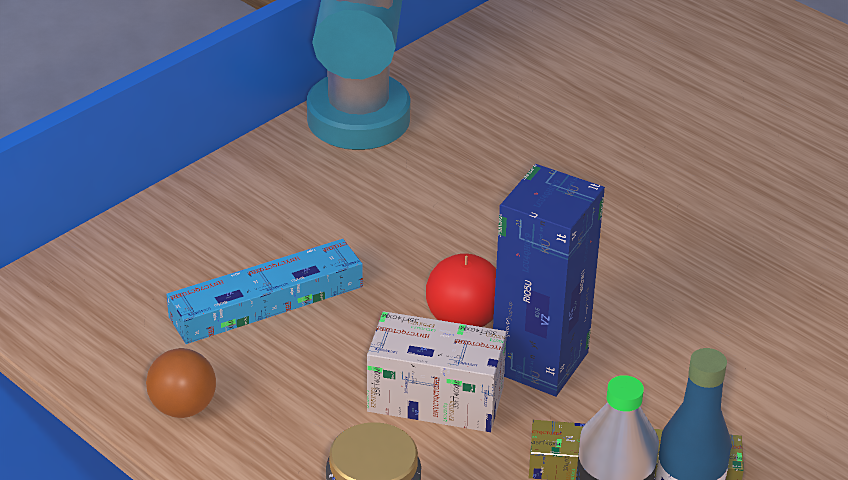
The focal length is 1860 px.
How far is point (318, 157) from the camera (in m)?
2.13
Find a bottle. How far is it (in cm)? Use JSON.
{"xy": [619, 437], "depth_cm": 156.0}
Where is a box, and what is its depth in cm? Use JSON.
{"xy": [264, 290], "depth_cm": 189.8}
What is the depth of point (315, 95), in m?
2.17
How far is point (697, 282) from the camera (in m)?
1.97
